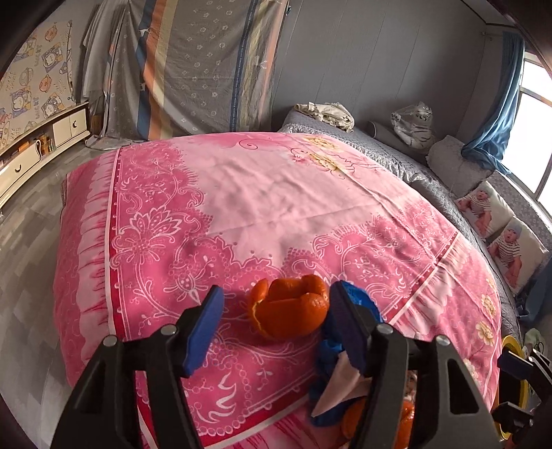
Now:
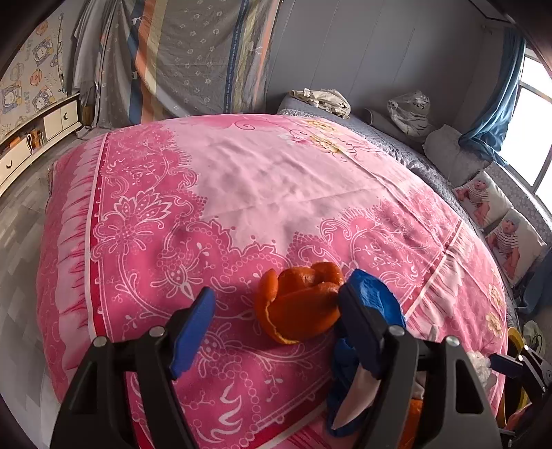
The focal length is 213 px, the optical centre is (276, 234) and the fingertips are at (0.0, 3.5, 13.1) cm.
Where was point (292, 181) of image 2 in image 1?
[290, 200]
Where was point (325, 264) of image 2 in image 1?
[311, 276]
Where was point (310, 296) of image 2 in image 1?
[295, 304]
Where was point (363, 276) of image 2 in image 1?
[346, 287]
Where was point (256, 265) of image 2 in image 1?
[254, 276]
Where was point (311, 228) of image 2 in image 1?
[304, 244]
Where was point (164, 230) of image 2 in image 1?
[175, 244]
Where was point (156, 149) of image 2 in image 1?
[166, 168]
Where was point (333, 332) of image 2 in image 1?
[319, 334]
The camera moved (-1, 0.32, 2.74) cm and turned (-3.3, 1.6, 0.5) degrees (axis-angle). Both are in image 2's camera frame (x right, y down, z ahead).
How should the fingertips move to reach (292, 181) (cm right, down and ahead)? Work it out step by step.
In image 1: (290, 200)
Lens distortion: small
With the camera's turn undone = (290, 200) rotated by (3.3, -1.6, -0.5) degrees = (284, 187)
Parallax in x = 284 - 292 = -8 px, too small to triangulate
Estimated depth: about 26.6 cm
Right of the camera: about 2.0 cm
Down from the camera: about -6.8 cm
From the fingertips = (right, down, depth) - fingertips = (2.0, -6.8, 26.6) - (0.0, 3.5, 13.1) = (2.0, -10.3, 13.5) cm
Would the fingertips close on that exact spot? no
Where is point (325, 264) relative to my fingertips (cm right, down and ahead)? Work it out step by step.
In image 1: (311, 276)
Lens distortion: small
With the camera's turn undone = (311, 276) rotated by (3.3, -1.6, -0.5) degrees = (305, 263)
Parallax in x = 305 - 325 = -20 px
Pixels from centre = 305 - 276 = 29 px
Depth = (focal length * move right - pixels from centre * move ahead) / parallax = (213 * (-1) - 29 * 2.74) / (-20) = (-213 - 79.46) / (-20) = -292.46 / (-20) = 14.6 cm
Right of the camera = (x - centre x) * depth / focal length = (325 - 276) * 14.6 / 213 = 3.4 cm
Down from the camera = (y - centre y) * depth / focal length = (264 - 234) * 14.6 / 213 = 2.1 cm
From the fingertips = (right, down, depth) - fingertips = (3.4, 2.1, 14.6) - (0.0, 3.5, 13.1) = (3.4, -1.4, 1.5) cm
Would the fingertips close on that exact spot? no
